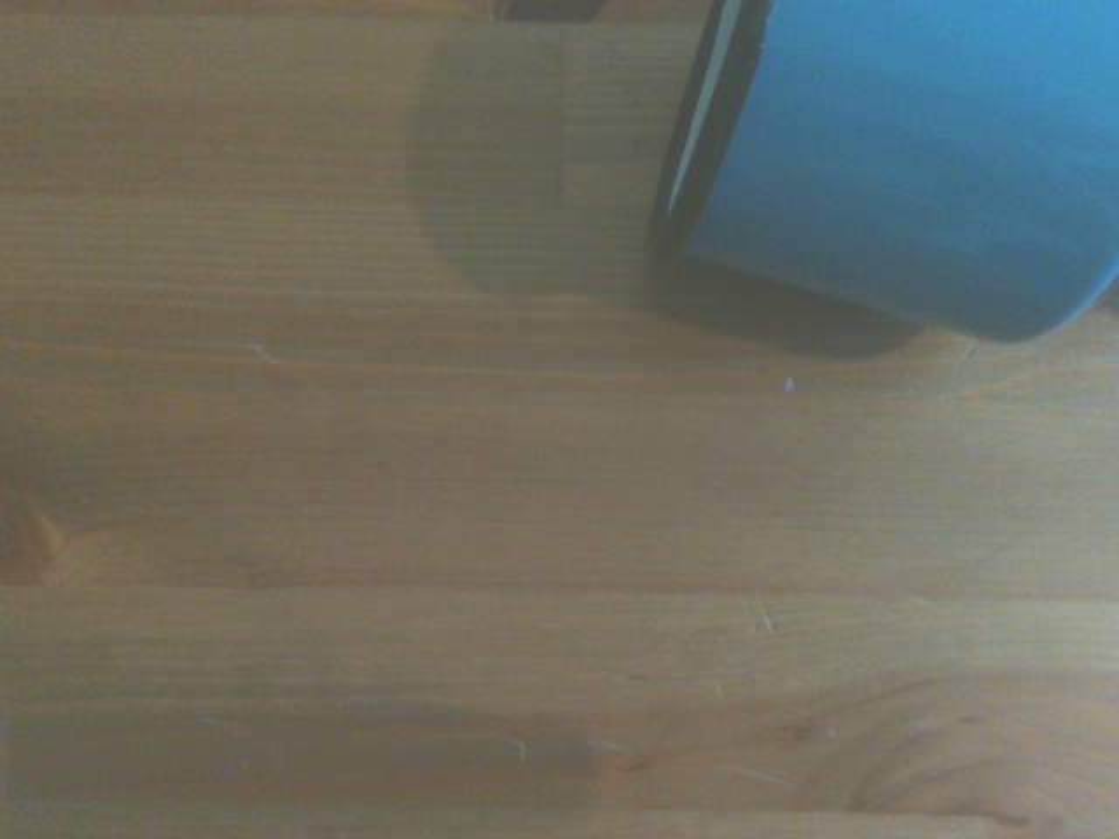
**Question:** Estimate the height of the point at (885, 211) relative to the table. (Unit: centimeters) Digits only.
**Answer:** 6.2

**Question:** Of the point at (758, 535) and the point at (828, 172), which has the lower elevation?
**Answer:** point at (758, 535)

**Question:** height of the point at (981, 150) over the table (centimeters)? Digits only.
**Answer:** 7.2

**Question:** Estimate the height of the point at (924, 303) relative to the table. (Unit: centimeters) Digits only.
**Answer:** 4.2

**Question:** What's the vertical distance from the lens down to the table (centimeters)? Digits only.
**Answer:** 24.5

